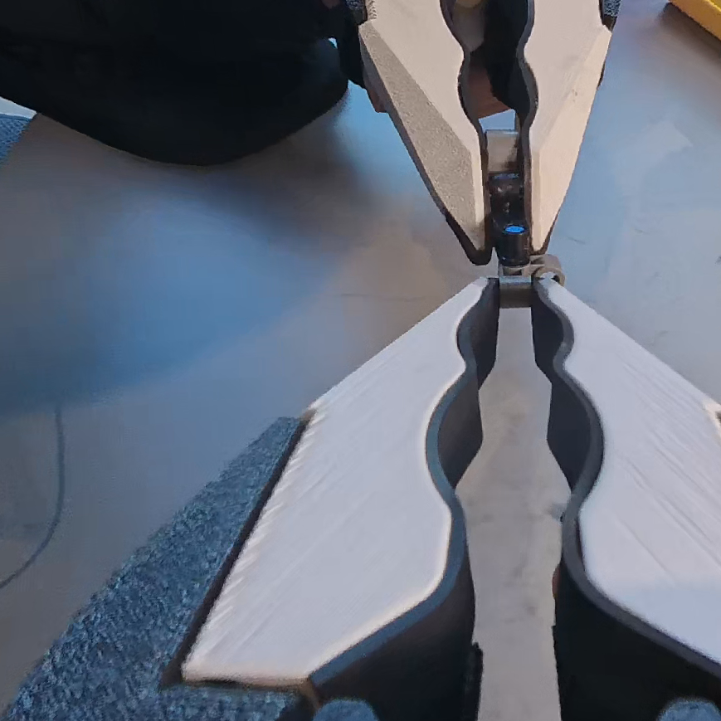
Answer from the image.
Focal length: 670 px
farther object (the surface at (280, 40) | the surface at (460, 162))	the surface at (280, 40)
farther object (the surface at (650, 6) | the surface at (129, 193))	the surface at (650, 6)
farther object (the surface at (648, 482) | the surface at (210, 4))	the surface at (210, 4)
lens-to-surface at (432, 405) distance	9.8 cm
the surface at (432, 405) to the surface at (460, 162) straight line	8.1 cm
